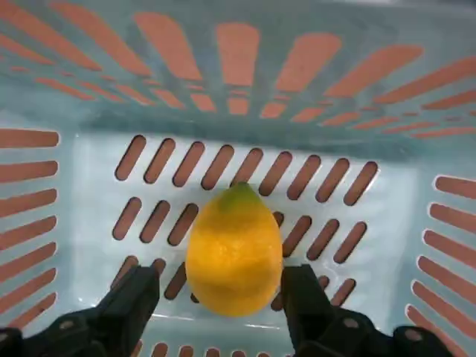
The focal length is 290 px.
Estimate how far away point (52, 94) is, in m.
0.17
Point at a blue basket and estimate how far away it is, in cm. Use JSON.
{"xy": [238, 60], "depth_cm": 8.7}
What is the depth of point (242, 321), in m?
0.23
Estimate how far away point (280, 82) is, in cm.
10.4
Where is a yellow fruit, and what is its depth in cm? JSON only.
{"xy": [234, 253], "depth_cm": 16.7}
